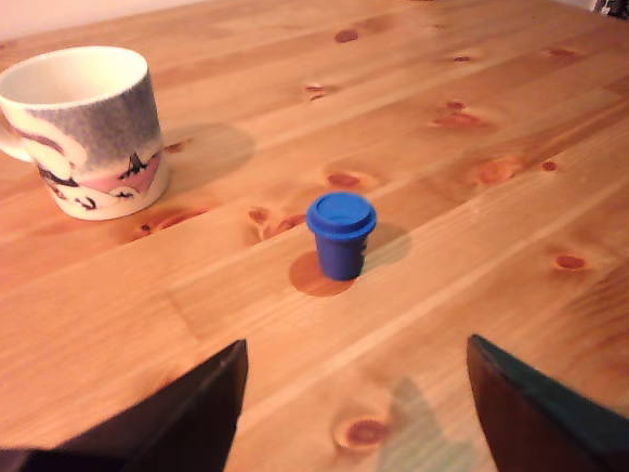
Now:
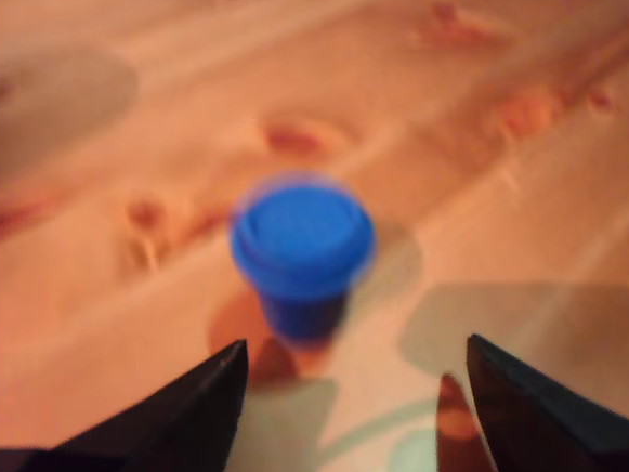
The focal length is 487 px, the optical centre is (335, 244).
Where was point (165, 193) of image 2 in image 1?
[269, 204]
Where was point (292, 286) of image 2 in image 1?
[332, 232]
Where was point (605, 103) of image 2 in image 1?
[552, 167]
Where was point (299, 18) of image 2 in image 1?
[356, 110]
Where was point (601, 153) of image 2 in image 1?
[538, 196]
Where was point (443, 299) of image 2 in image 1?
[418, 264]
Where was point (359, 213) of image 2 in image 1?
[368, 205]
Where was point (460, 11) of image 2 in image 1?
[466, 107]
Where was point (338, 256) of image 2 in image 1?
[355, 220]
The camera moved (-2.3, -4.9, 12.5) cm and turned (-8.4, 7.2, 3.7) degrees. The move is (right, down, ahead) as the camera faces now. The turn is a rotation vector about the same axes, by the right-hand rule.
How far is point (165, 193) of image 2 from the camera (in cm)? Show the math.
Match in image 1: (269, 204)
Lens distortion: small
Corrected for the turn = (269, 204) rotated by (8.4, -7.2, -3.7) degrees = (198, 135)
Shift in y = 135 − 193 = -58 px
Pixels from centre = 135 − 244 = -109 px
Depth = (focal length × move down − pixels from centre × move ahead) ÷ shift = (487 × (-4.9) − (-109) × 12.5) ÷ (-58) = (-2386.3 − (-1362.5)) ÷ (-58) = -1023.8 ÷ (-58) = 17.7 cm
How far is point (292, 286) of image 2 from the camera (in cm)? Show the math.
Match in image 1: (332, 232)
Lens distortion: small
Corrected for the turn = (332, 232) rotated by (8.4, -7.2, -3.7) degrees = (267, 162)
Shift in y = 162 − 286 = -124 px
Pixels from centre = 162 − 244 = -82 px
Depth = (focal length × move down − pixels from centre × move ahead) ÷ shift = (487 × (-4.9) − (-82) × 12.5) ÷ (-124) = (-2386.3 − (-1025)) ÷ (-124) = -1361.3 ÷ (-124) = 11.0 cm
